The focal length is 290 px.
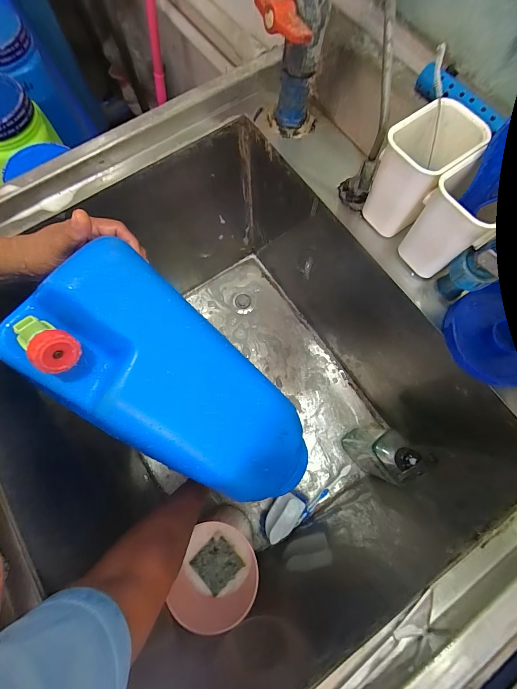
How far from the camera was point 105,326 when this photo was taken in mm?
297

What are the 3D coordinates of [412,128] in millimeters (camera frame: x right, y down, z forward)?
(167, -234, 318)

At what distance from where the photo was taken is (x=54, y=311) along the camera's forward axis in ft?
0.97

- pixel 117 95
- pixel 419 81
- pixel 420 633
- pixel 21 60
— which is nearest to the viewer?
pixel 420 633

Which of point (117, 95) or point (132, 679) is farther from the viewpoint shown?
point (117, 95)

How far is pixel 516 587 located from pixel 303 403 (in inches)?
18.95

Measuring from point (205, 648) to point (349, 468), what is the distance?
1.353ft

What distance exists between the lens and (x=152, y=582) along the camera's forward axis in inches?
11.50

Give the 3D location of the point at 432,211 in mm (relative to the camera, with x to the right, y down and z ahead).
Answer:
(180, -138, 305)

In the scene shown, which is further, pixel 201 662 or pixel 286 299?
pixel 286 299

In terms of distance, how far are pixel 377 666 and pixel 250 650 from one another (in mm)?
293

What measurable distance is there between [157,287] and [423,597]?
412mm

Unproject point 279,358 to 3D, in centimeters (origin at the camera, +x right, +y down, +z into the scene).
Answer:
(5.3, 3.7, 76.2)

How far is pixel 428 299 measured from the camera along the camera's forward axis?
1.246 ft

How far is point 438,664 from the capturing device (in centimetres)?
25.2

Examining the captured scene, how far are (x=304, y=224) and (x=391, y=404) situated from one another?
1.789ft

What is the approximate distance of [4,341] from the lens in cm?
28.7

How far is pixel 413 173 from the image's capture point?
298mm

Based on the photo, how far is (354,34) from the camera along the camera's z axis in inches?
16.16

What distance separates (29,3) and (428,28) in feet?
3.59

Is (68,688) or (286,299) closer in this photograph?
(68,688)

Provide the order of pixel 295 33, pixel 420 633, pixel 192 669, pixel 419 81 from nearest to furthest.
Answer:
pixel 420 633, pixel 295 33, pixel 419 81, pixel 192 669

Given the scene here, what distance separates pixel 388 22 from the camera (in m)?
0.28
